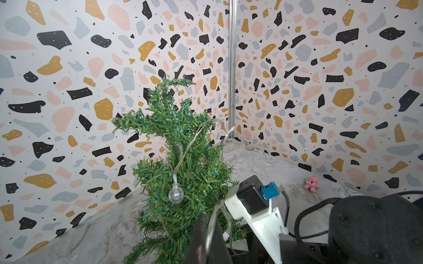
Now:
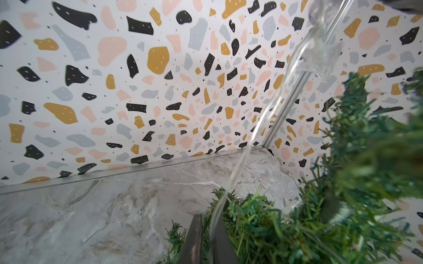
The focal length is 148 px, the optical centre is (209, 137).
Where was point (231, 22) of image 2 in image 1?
[150, 60]
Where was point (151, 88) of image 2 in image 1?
[107, 132]
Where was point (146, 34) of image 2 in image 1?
[87, 96]
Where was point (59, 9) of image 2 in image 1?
[14, 108]
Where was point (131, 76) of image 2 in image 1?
[88, 130]
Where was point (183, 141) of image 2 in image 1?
[155, 162]
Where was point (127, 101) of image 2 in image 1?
[92, 150]
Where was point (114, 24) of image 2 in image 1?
[59, 100]
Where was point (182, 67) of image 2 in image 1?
[126, 106]
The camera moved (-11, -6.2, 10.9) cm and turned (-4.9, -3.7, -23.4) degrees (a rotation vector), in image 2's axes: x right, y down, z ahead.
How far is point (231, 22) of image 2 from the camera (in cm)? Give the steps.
Match in image 1: (150, 60)
Lens distortion: small, but non-square pixels can throw off triangulation
Estimated depth ≈ 40.8 cm
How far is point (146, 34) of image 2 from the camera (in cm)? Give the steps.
Match in image 1: (87, 96)
Lens distortion: small, but non-square pixels can throw off triangulation
Estimated depth ≈ 33.6 cm
